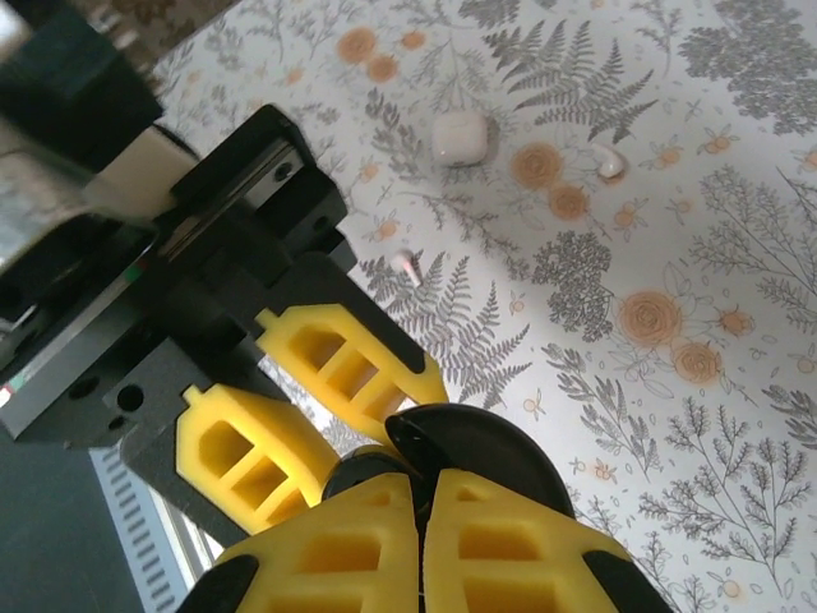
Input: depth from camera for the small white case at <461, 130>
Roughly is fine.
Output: 40 centimetres.
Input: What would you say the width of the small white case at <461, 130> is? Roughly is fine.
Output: About 4 centimetres.
